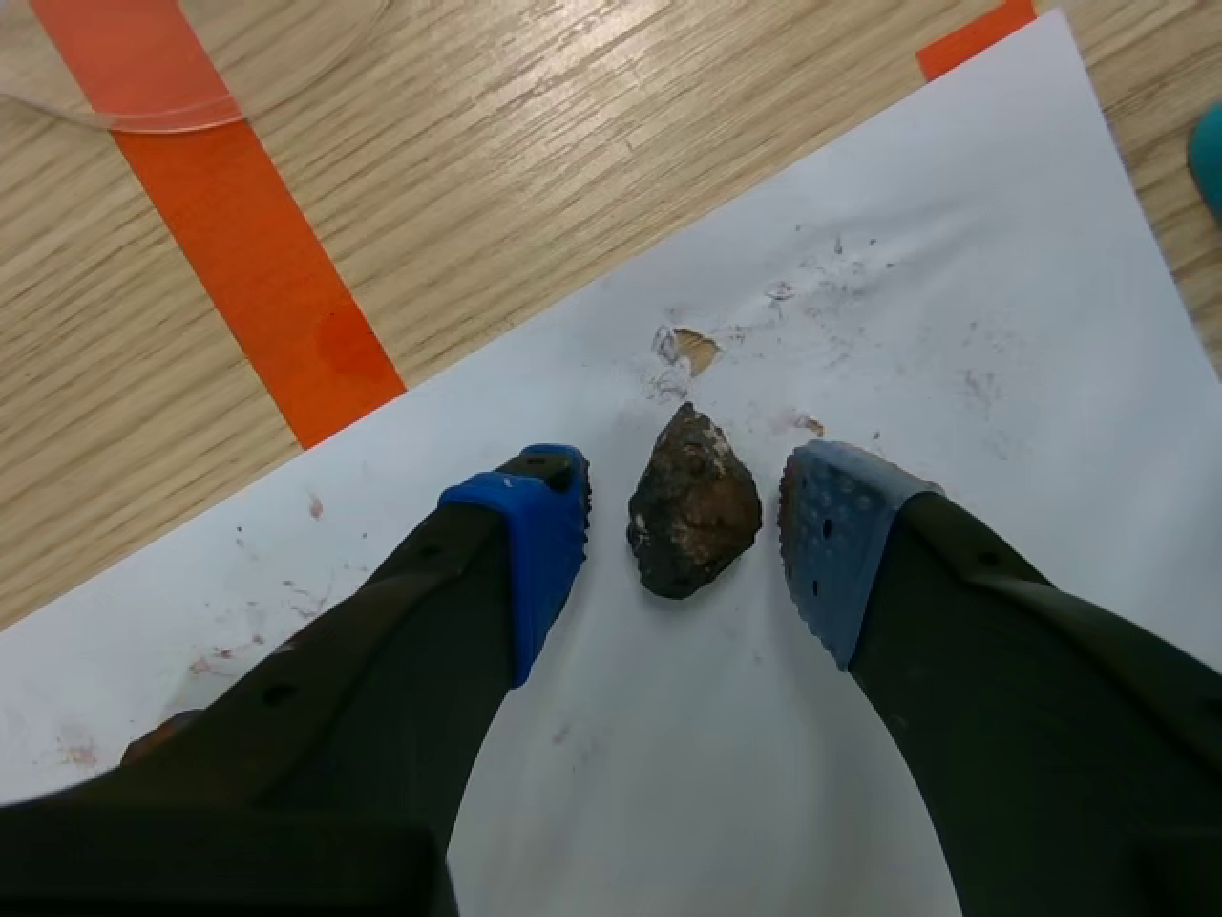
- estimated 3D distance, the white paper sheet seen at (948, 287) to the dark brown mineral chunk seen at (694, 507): 56 millimeters
